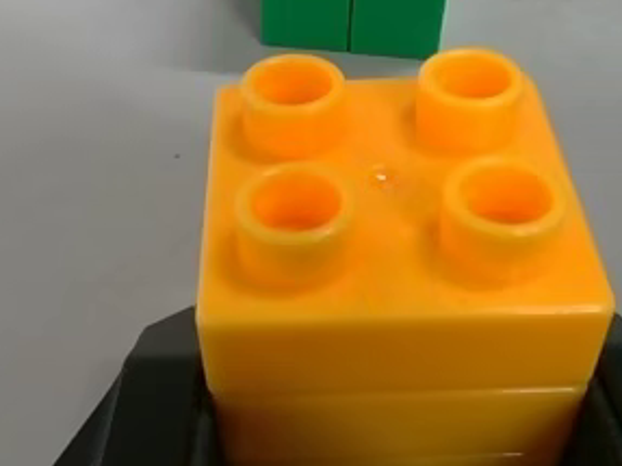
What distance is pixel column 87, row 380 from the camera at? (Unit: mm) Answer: 93 mm
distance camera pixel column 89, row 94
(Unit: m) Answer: 0.140 m
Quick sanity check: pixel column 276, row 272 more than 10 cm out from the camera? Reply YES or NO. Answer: NO
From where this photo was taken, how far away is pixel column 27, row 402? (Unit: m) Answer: 0.093 m
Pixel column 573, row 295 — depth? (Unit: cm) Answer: 6.7 cm
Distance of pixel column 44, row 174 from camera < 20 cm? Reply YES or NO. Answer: YES
